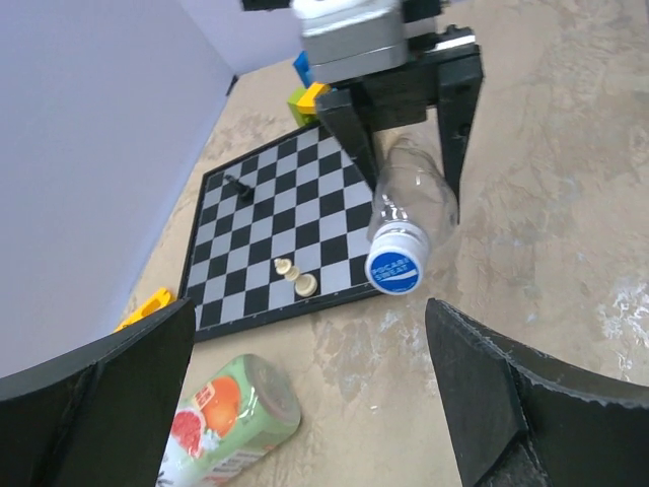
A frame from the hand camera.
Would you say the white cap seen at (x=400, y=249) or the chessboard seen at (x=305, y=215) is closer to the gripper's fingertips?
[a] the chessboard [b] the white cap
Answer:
[b] the white cap
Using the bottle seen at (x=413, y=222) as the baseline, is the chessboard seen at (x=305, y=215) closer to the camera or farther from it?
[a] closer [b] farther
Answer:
[b] farther
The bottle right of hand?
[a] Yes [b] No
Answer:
[a] Yes
